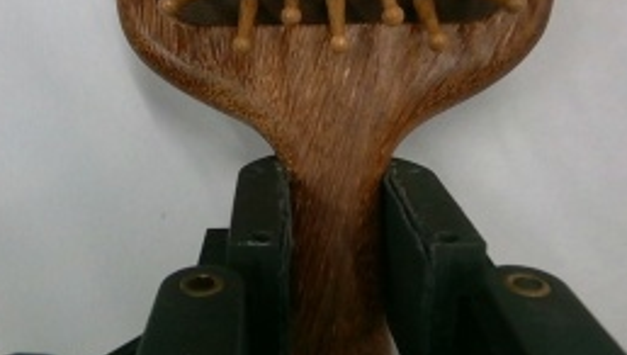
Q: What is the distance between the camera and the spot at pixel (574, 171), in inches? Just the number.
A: 4.7
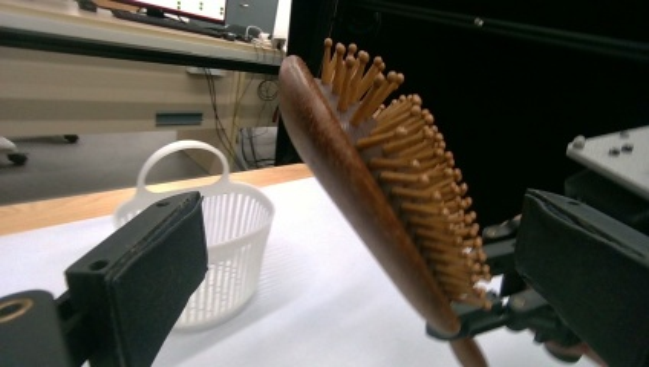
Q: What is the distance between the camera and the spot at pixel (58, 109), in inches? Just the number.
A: 46.9
